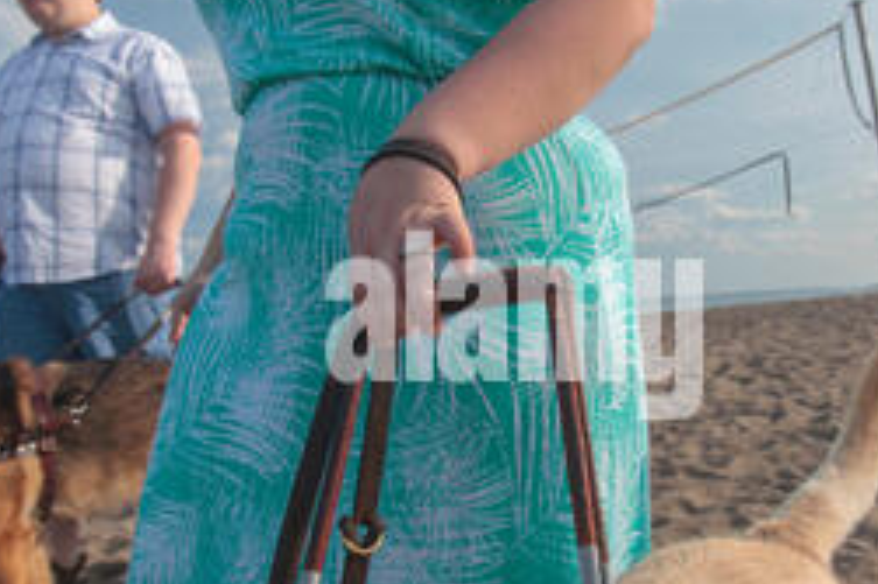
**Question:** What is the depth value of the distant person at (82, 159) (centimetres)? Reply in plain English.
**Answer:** Maybe 237 cm.

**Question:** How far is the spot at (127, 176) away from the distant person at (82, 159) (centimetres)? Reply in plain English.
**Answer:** Straight line: 11 cm.

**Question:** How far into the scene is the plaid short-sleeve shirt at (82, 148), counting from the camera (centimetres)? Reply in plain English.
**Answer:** Maybe 237 cm.

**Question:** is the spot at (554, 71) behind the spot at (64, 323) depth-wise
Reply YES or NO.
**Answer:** NO

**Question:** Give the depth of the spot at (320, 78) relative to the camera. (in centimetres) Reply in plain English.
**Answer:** Maybe 104 cm.

